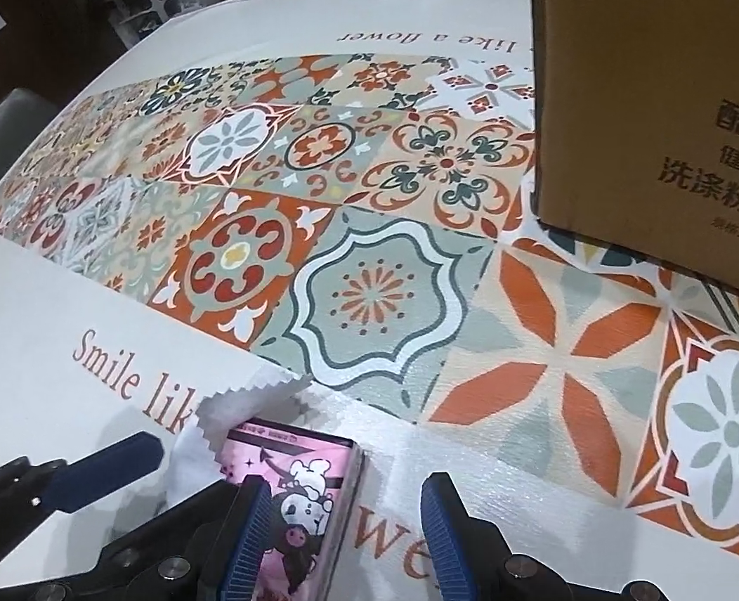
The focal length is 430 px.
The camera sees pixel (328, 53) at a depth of 370 mm.
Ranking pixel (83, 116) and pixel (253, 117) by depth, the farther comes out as pixel (83, 116).
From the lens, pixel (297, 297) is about 214 mm away.
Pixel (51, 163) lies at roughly 456 mm from the camera.
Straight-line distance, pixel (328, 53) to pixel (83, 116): 423 mm.
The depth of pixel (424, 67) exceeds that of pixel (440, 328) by 126 mm.
